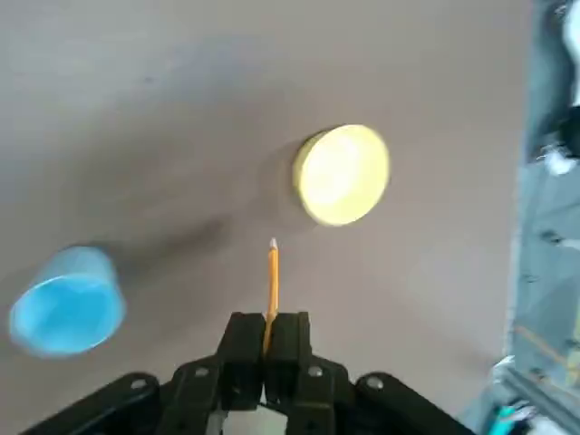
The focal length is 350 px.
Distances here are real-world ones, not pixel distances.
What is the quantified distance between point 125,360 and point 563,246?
270.5cm

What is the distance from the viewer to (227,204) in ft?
1.34

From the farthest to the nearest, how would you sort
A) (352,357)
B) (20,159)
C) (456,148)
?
1. (352,357)
2. (456,148)
3. (20,159)

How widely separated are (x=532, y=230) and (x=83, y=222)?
2.38 m

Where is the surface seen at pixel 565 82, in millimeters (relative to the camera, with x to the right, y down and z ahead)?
(1328, -680, 1697)

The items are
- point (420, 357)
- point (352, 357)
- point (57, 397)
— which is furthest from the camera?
point (420, 357)

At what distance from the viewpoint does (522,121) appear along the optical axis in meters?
0.58

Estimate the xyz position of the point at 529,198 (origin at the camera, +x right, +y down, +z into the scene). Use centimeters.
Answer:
(132.9, -13.0, 194.9)

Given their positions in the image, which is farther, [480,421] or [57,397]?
[480,421]

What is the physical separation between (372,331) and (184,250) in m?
0.36

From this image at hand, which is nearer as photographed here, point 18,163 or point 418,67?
point 18,163

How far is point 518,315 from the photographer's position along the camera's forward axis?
92.34 inches

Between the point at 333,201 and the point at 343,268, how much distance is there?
11.7 cm

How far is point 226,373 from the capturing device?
0.356 feet

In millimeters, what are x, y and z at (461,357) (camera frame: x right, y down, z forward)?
(369, 298, 759)

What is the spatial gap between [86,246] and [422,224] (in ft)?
1.53

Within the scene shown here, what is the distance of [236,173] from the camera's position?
15.74 inches

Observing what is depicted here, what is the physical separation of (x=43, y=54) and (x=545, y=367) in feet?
11.77

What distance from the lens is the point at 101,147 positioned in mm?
333

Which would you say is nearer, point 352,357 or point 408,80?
point 408,80

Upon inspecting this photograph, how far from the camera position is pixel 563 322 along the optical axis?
8.736 ft

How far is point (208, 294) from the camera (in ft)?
1.44

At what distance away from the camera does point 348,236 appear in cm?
50.3
